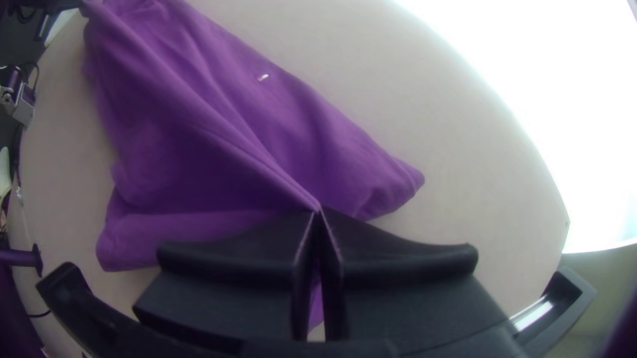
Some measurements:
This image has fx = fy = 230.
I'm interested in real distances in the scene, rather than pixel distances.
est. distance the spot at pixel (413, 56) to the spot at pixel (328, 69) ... 11.1 cm.
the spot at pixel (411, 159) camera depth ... 20.3 cm.
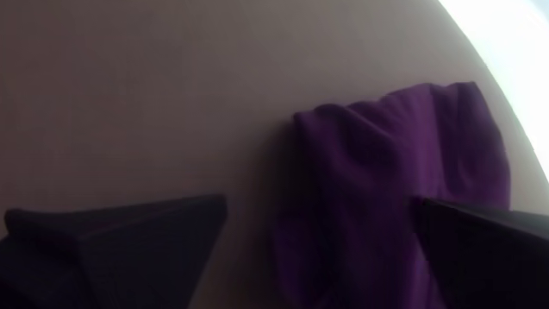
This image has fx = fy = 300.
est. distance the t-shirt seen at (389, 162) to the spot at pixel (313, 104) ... 8.2 cm.
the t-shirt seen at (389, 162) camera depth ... 13.6 cm.
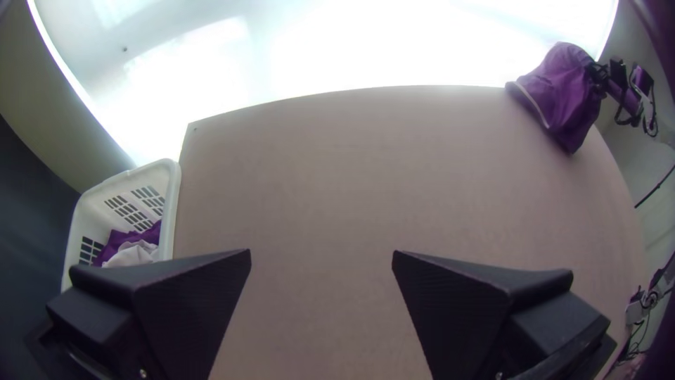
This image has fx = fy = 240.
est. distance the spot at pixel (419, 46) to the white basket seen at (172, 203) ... 62.2 cm.
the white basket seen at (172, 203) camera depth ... 33.2 cm.
